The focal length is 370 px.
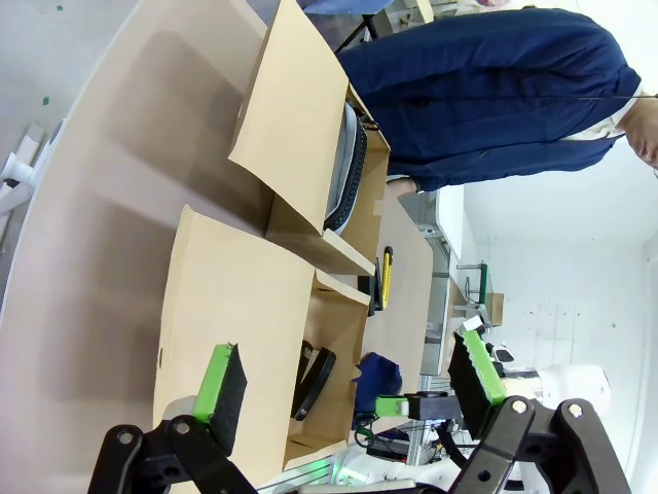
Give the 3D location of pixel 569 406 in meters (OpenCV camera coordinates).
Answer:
(0.072, 0.046, 0.089)

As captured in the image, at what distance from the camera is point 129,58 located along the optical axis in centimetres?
28.7

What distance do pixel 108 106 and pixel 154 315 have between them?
0.202 m

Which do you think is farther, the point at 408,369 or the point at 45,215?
the point at 408,369

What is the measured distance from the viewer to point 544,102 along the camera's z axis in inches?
25.54

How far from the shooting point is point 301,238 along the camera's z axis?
1.507 ft

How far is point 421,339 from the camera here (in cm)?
116.7

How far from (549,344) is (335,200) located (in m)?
3.424

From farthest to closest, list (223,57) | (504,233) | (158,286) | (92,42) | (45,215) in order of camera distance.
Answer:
(504,233) → (92,42) → (223,57) → (158,286) → (45,215)

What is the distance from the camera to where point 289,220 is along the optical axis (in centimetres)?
46.9

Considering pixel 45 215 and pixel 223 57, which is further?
pixel 223 57

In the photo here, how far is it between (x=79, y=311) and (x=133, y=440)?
239 millimetres

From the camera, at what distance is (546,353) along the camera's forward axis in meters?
3.016

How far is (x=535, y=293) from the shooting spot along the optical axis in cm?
327.4

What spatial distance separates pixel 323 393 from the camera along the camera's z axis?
0.573m

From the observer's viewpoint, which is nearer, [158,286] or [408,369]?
[158,286]

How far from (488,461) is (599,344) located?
3800 millimetres

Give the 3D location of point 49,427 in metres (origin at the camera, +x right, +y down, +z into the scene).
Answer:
(-0.232, 0.145, 0.222)

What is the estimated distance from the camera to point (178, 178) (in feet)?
1.169

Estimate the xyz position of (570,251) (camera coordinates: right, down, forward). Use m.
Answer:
(2.446, -0.008, 3.243)

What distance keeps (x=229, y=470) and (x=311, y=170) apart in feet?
1.193

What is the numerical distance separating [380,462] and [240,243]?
0.937 m

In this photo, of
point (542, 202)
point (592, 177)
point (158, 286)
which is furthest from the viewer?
point (542, 202)
